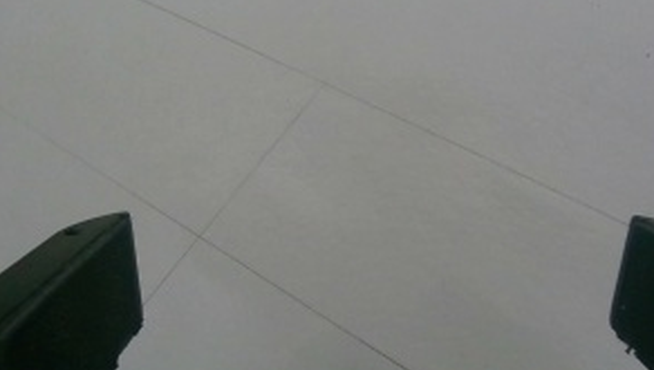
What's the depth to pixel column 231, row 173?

about 213 mm

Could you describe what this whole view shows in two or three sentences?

The view is filled by a plain, pale grey surface crossed by thin dark lines, some of which meet or cross. Dark gripper fingers poke in from the lower left and the right edge. Nothing else is clearly lying on the surface.

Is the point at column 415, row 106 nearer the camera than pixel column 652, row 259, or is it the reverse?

pixel column 652, row 259

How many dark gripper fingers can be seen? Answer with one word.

Two

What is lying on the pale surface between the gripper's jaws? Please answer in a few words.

No object, just thin lines.

